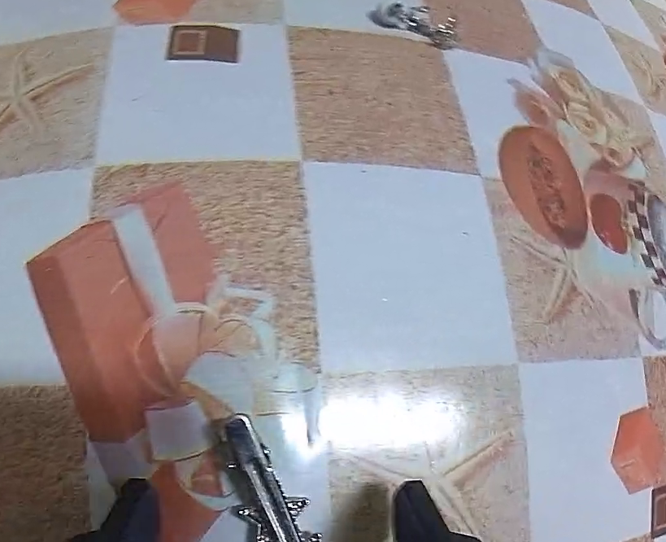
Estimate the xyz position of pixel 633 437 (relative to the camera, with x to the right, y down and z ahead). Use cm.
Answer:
(11.3, 5.5, 15.5)

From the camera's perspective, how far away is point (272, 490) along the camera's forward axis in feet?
0.389

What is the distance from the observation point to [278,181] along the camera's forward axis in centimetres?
15.2

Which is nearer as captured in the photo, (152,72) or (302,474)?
(302,474)

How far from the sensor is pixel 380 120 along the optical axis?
0.561 feet

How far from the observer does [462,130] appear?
179mm

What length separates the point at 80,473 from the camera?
10.9 cm

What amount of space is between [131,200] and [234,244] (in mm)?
34

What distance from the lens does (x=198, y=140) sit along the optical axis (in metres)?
0.151

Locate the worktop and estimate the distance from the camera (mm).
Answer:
(390, 227), 156 mm

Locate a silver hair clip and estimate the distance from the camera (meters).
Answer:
(285, 537), 0.114 meters

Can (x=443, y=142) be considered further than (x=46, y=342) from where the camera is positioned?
Yes

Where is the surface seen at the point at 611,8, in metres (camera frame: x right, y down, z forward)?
(0.187, -0.183, 0.266)

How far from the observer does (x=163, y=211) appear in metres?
0.140

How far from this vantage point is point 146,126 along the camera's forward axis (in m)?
0.149

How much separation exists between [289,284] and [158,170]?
0.053 metres

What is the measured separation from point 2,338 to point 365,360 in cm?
10.3

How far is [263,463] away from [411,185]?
0.325ft

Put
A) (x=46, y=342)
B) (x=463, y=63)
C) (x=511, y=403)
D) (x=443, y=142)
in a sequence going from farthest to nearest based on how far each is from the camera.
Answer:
(x=463, y=63), (x=443, y=142), (x=511, y=403), (x=46, y=342)
